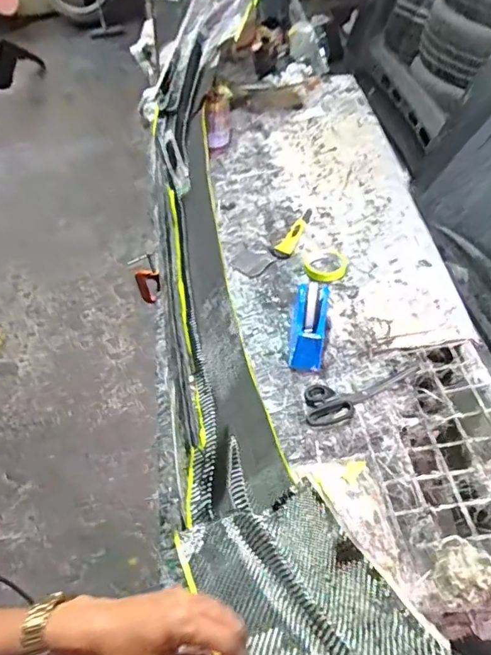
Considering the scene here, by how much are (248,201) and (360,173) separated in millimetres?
327

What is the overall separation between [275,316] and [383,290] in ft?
0.806

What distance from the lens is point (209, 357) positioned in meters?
0.870

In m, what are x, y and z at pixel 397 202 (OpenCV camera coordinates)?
(0.382, -0.301, 1.259)

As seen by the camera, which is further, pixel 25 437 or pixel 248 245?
pixel 25 437

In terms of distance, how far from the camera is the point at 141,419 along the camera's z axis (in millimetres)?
1750

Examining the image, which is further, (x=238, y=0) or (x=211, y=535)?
(x=238, y=0)

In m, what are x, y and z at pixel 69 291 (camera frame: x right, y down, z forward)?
(-0.783, -0.142, 2.207)

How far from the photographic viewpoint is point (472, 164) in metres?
2.004

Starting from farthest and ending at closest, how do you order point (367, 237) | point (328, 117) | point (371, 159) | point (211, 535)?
1. point (328, 117)
2. point (371, 159)
3. point (367, 237)
4. point (211, 535)

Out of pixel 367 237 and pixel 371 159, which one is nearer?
pixel 367 237

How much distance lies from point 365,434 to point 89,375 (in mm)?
1454

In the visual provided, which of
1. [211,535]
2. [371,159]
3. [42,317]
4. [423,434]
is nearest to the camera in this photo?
[211,535]

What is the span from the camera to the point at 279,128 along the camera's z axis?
157.3 cm

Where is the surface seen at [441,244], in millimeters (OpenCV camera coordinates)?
(796, -321, 2006)

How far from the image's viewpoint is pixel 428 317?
98.4 centimetres

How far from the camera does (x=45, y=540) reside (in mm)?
1478

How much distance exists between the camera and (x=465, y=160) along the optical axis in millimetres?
2011

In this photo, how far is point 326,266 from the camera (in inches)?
44.04

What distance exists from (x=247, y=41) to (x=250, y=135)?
51.9cm

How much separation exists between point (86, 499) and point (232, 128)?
4.153ft

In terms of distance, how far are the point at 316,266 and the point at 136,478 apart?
3.194 ft

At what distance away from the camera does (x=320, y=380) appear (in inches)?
35.32
